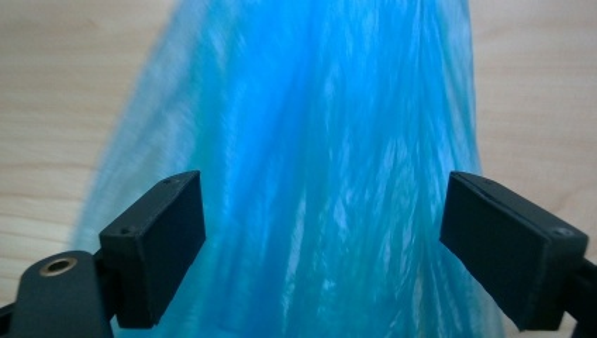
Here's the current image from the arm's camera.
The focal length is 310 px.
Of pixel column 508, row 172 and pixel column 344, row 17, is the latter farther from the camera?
yes
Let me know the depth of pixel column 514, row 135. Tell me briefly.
Pixel column 514, row 135 is at a depth of 150 millimeters.
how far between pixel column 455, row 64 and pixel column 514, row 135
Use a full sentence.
From pixel column 455, row 64 to pixel column 514, row 135 it is 52 millimeters.
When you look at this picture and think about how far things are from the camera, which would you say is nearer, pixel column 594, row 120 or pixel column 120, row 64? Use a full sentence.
Of pixel column 594, row 120 and pixel column 120, row 64, the one in front from the camera's view is pixel column 594, row 120.
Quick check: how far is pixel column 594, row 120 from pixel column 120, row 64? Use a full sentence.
The estimated distance from pixel column 120, row 64 to pixel column 594, row 120 is 262 millimeters.
